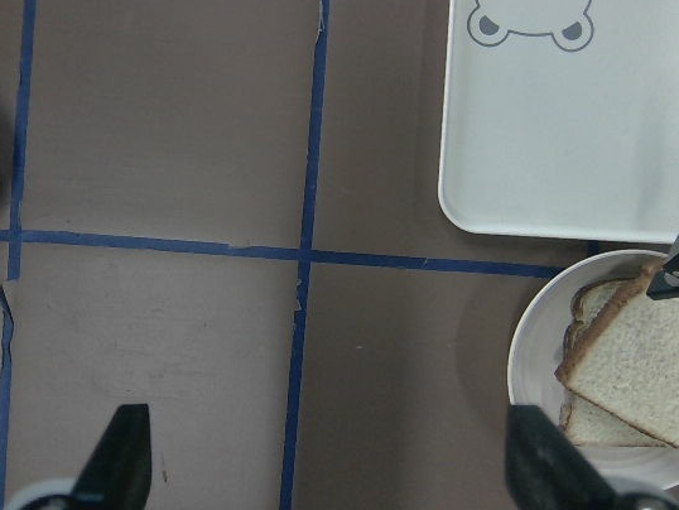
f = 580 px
forward fingertip travel left to the plate at column 534, row 357:
0.317 meters
the bread at column 621, row 365 left-right offset from the jaws:
Right: 0.260 meters
axial distance tip to the bread at column 621, row 365:
0.294 meters
the plate at column 534, row 357 sideways correction:
Right: 0.201 meters
